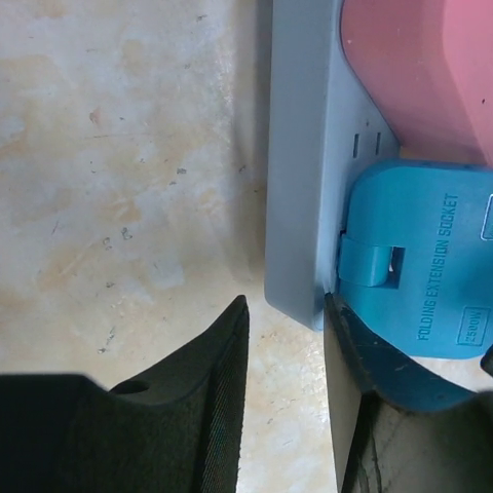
end effector proximity winner the blue extension socket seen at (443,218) vs the pink adapter seen at (458,61): the blue extension socket
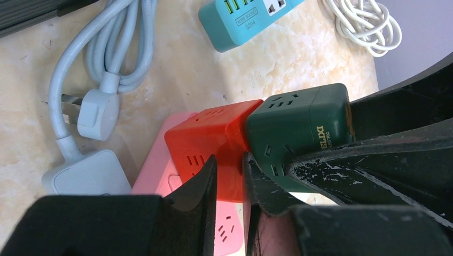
end effector proximity winner the orange-red cube socket vs the pink power strip: the orange-red cube socket
